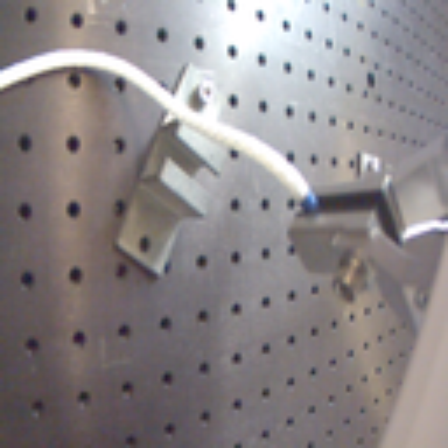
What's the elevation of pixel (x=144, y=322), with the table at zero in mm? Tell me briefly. It's 0 millimeters up.
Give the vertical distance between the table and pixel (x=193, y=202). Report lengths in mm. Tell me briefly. It's 28 millimeters up.
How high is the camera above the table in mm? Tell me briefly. The camera is at 180 millimeters.
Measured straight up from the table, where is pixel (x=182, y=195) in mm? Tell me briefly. Its height is 28 millimeters.
